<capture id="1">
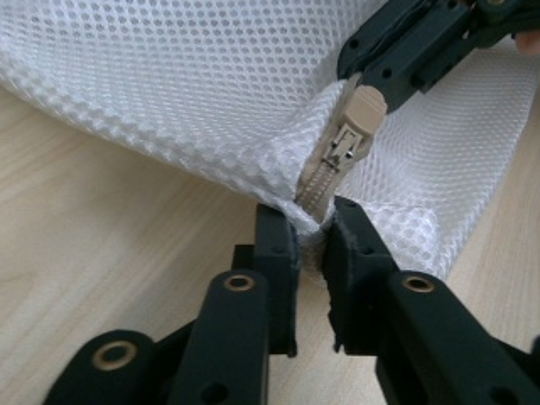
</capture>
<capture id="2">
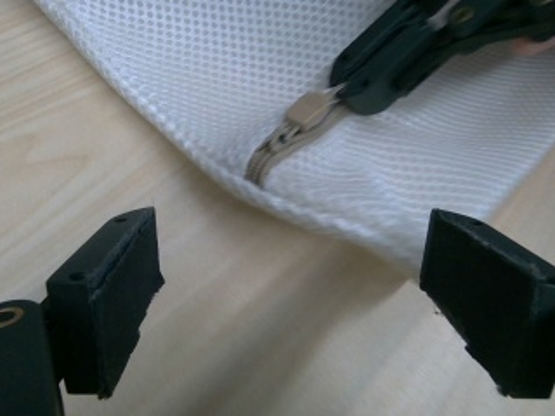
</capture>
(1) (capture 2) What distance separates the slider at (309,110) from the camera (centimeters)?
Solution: 14.3
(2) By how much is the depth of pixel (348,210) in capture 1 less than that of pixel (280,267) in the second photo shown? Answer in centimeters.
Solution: 4.7
